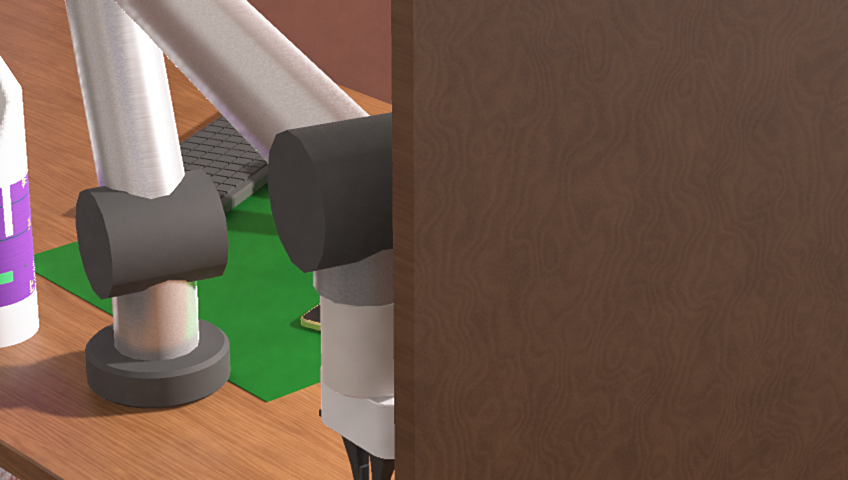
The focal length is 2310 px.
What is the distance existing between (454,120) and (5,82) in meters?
0.727

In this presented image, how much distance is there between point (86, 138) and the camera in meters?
2.614

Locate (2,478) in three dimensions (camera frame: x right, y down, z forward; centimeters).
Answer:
(-61.9, 35.0, 339.7)

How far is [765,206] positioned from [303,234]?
1.174 ft

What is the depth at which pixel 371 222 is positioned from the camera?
1.509 meters

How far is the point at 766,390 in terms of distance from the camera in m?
1.744

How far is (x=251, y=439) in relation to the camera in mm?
1948

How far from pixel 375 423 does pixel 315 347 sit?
53.2 centimetres

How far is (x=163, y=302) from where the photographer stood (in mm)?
1986

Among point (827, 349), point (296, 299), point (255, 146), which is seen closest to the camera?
point (255, 146)

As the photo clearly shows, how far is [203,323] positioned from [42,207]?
41.8 centimetres

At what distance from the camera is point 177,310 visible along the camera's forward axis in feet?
6.547

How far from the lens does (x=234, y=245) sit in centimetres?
232.8

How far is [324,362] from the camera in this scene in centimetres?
159.0

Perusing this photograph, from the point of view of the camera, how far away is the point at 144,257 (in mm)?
1948

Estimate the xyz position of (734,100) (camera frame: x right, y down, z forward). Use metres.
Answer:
(0.217, -0.097, 1.614)

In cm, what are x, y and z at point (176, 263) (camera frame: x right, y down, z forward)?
(-21.0, 2.0, 196.7)

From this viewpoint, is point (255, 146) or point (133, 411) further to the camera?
point (133, 411)

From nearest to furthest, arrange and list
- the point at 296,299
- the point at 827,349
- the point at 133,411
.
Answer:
the point at 827,349, the point at 133,411, the point at 296,299

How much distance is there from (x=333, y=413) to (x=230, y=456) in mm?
319

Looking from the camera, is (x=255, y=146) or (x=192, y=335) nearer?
(x=255, y=146)

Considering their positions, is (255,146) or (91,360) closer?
(255,146)

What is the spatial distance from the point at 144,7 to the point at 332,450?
40.6cm
